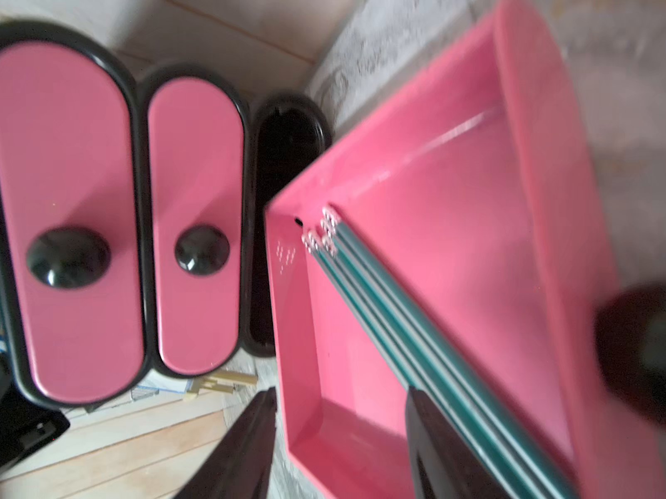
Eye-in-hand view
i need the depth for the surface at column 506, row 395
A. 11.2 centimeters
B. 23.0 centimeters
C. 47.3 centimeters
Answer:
A
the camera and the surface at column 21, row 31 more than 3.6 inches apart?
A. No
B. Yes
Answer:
B
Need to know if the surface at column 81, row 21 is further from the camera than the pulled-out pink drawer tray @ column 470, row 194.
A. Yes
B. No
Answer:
A
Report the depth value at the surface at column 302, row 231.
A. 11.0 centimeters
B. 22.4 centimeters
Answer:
B
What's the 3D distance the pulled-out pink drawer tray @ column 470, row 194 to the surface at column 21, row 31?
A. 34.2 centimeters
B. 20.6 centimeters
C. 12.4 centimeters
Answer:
B
